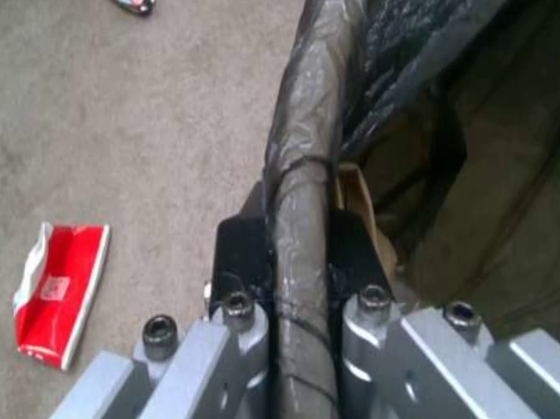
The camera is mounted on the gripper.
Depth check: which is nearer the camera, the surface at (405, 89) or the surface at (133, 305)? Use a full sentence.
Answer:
Between the surface at (133, 305) and the surface at (405, 89), the nearer to the camera turns out to be the surface at (405, 89).
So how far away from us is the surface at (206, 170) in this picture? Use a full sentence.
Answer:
The surface at (206, 170) lies at roughly 62.8 centimetres from the camera.
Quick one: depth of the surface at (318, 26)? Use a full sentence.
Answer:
The depth of the surface at (318, 26) is 13.3 centimetres.
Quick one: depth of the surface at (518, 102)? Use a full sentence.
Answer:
The scene depth at the surface at (518, 102) is 21.4 centimetres.
